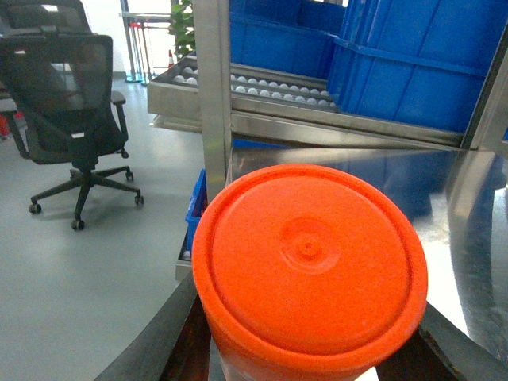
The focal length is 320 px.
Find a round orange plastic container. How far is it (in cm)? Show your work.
Position in the image: (309, 267)
Edges: (194, 272), (426, 272)
Size in pixels = 426 - 194 = 232 px
Physical size ~ 4.8 cm
Depth = focal length * physical size / size in pixels = 320 * 4.8 / 232 = 6.6 cm
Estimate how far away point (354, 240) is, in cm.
6.7
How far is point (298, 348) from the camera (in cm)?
5.9
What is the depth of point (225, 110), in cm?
70.4
